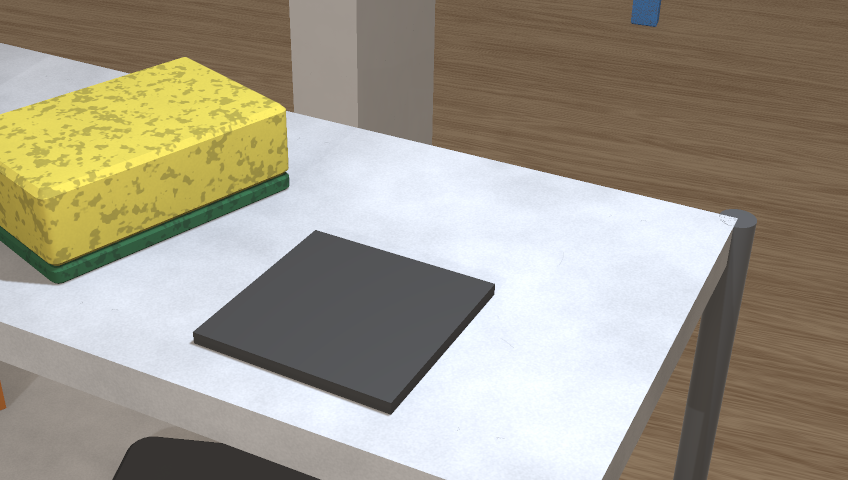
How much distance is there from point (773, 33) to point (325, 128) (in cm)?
323.1

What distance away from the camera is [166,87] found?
0.42 m

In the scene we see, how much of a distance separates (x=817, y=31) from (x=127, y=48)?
6.653 ft

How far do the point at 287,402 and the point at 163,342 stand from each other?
4.7 centimetres

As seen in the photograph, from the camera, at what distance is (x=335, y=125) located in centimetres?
46.7

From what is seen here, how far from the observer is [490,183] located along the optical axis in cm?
42.8

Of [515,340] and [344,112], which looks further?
[344,112]

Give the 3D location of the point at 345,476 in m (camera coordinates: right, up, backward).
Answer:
(-0.021, -0.064, -0.311)

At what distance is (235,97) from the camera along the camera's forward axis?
1.343 feet

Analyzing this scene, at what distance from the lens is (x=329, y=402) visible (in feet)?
1.05

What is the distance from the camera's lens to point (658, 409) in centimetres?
196.6

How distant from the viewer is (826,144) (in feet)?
9.29

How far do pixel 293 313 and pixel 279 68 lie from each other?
113.71 inches

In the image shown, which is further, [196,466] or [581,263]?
[196,466]

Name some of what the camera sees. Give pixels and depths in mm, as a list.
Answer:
- tile [347,319]: 346 mm

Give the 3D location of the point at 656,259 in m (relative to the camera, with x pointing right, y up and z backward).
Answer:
(0.077, -0.006, -0.385)

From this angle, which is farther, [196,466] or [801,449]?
[801,449]

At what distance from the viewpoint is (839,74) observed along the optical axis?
3201 millimetres
